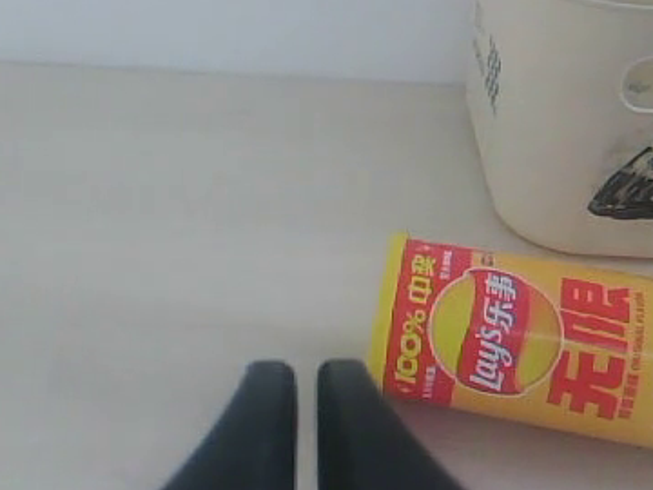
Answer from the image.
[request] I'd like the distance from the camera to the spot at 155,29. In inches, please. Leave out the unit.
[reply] 25.7
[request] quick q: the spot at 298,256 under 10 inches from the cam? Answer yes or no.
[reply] No.
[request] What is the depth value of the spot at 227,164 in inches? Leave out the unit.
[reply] 21.5
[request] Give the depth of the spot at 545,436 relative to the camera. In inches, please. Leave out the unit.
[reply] 14.4
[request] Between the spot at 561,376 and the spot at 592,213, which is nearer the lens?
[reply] spot at 561,376
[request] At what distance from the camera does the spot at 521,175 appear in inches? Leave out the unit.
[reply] 17.8
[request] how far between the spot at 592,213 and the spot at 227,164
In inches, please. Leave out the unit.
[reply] 8.7
